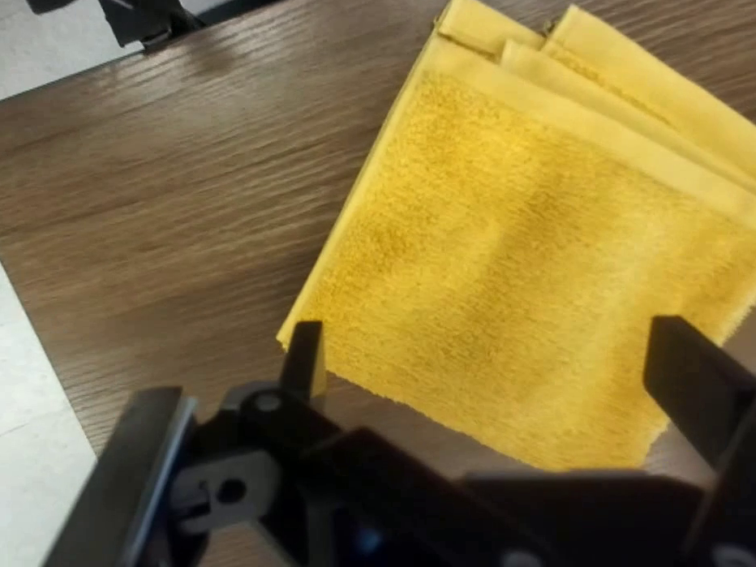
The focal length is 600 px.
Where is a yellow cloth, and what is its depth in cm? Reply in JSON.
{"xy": [551, 221], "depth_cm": 27.2}
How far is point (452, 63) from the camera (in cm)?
25.6
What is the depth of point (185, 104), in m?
0.27
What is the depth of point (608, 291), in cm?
28.0
